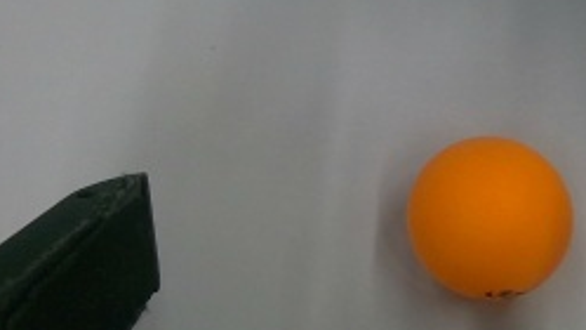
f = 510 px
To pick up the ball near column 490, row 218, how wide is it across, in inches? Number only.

1.5

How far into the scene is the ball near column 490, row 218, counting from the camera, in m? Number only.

0.113

